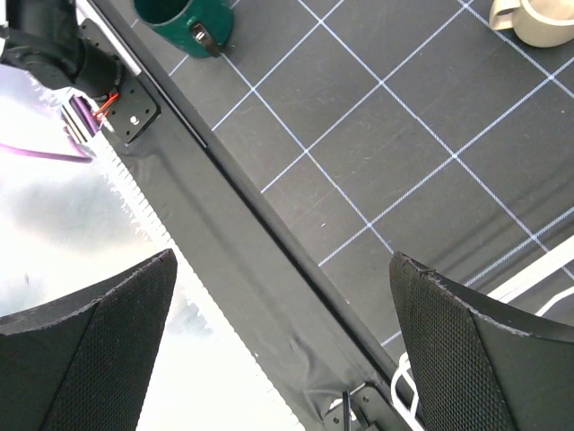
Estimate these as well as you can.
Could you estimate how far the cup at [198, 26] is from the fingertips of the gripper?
About 32.3 cm
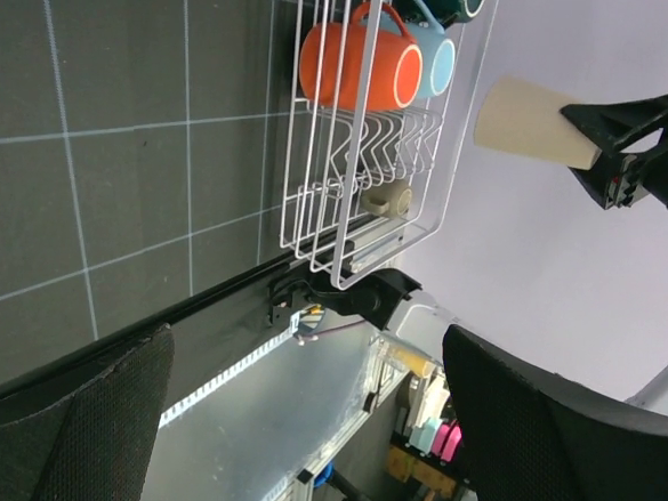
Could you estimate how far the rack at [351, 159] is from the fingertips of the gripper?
About 31.9 cm
